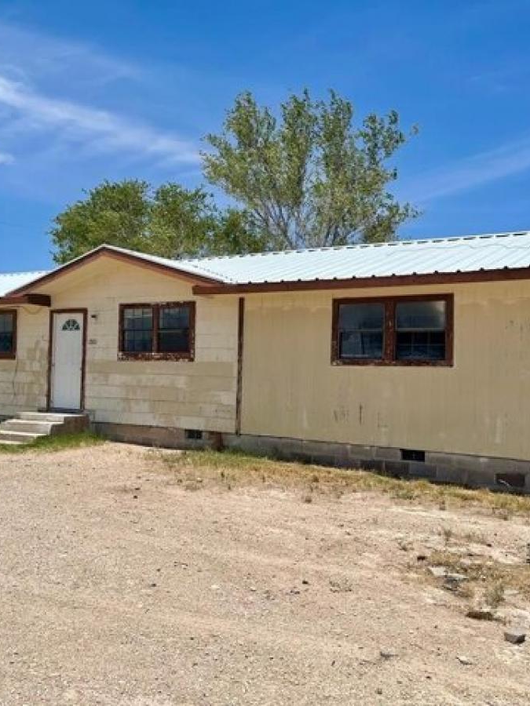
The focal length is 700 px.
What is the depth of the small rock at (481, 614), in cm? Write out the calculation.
Endpoints: (465, 613), (496, 615)
Real size ≈ 20.1 cm
Apparent size = √((496 − 465)² + (615 − 613)²) = 31 px
Distance from the camera = focal length × real size / apparent size = 700 × 20.1 / 31 = 453.9 cm
